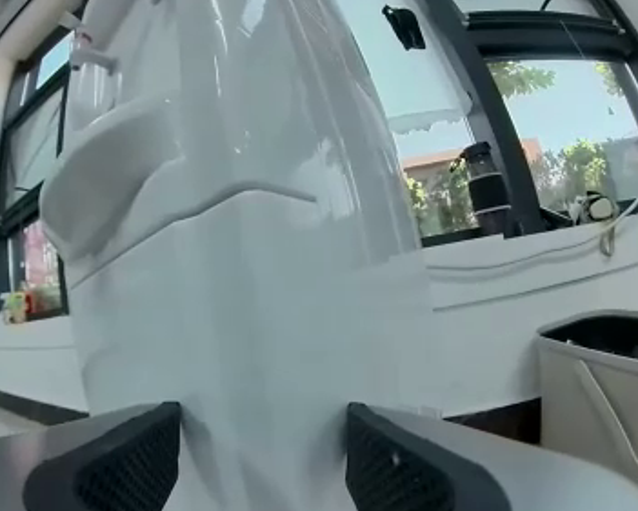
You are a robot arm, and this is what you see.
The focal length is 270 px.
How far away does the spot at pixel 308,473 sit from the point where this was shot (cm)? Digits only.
8.6
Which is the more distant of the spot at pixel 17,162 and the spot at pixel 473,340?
spot at pixel 17,162
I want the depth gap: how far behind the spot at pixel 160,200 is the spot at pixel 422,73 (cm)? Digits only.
71.1
